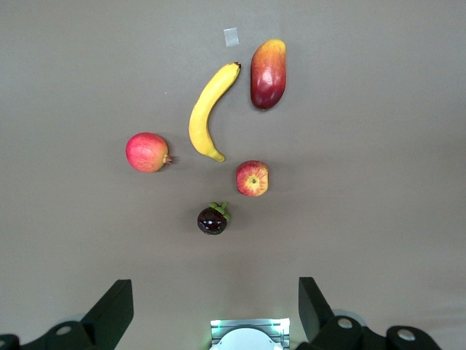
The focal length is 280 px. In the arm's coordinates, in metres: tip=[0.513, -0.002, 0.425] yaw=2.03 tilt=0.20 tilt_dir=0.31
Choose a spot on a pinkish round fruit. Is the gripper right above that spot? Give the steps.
Pinkish round fruit: at (146, 149)
Spot straight below the gripper: (236, 148)
Offset right in the image ~ -0.162 m
Offset up in the image ~ 0.014 m
Image right, in the arm's axes = (cos(yaw), sin(yaw)) = (cos(2.03), sin(2.03)) = (-0.443, 0.896)
Image up, in the arm's axes = (-sin(yaw), cos(yaw)) = (-0.896, -0.443)
Move = offset right * image right + offset up * image up = -0.162 * (-0.443, 0.896) + 0.014 * (-0.896, -0.443) = (0.059, -0.151) m
Goal = tip + move = (0.513, -0.002) + (0.059, -0.151) = (0.572, -0.153) m
Length of the move = sqrt(0.059**2 + (-0.151)**2) = 0.162 m
Lined up (within 0.02 m)? 0.162 >= 0.02, so no
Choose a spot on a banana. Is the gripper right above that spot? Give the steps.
Banana: at (227, 74)
Spot straight below the gripper: (236, 148)
Offset right in the image ~ -0.012 m
Offset up in the image ~ 0.140 m
Image right, in the arm's axes = (cos(yaw), sin(yaw)) = (cos(2.03), sin(2.03)) = (-0.443, 0.896)
Image up, in the arm's axes = (-sin(yaw), cos(yaw)) = (-0.896, -0.443)
Move = offset right * image right + offset up * image up = -0.012 * (-0.443, 0.896) + 0.140 * (-0.896, -0.443) = (-0.120, -0.073) m
Goal = tip + move = (0.513, -0.002) + (-0.120, -0.073) = (0.393, -0.075) m
Length of the move = sqrt((-0.120)**2 + (-0.073)**2) = 0.140 m
Lined up (within 0.02 m)? 0.140 >= 0.02, so no
